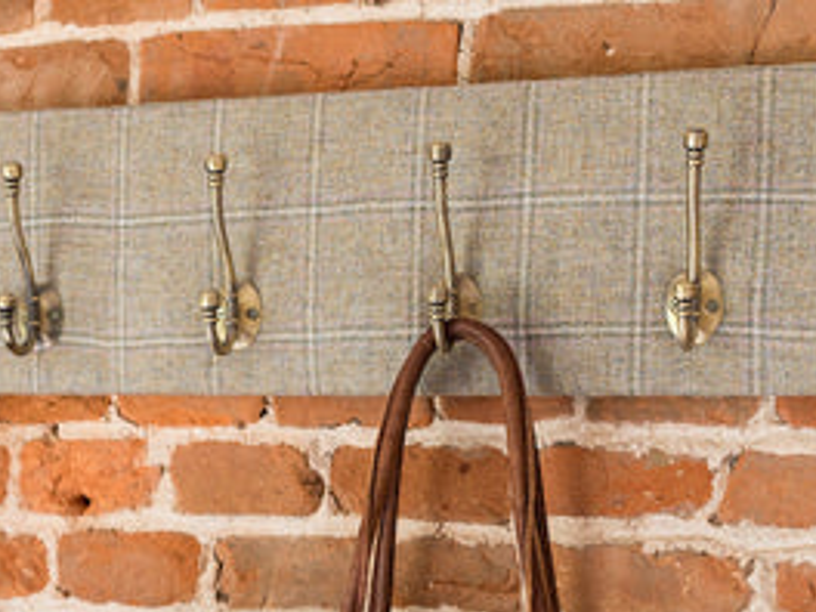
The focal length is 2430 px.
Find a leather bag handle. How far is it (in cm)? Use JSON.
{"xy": [375, 598], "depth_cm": 164.4}
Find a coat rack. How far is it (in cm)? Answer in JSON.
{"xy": [304, 245], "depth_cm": 170.8}
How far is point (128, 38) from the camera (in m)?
1.781
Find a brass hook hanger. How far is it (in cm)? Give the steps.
Position in the image: (693, 279)
Edge pixels: (690, 347), (693, 131)
Span in pixels = sqrt((693 - 690)**2 + (347 - 131)**2) = 216 px
Physical span ~ 14.3 cm
Distance = focal length * physical span / span in pixels = 2430 * 14.3 / 216 = 160.9 cm
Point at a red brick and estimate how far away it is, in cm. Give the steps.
Position in the image: (298, 60)
Edge pixels: (140, 69), (455, 51)
Span in pixels = sqrt((455 - 140)**2 + (69 - 51)**2) = 316 px
Physical span ~ 22.6 cm
Distance = focal length * physical span / span in pixels = 2430 * 22.6 / 316 = 173.8 cm
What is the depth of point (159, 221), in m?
1.745
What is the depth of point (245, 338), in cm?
172.8
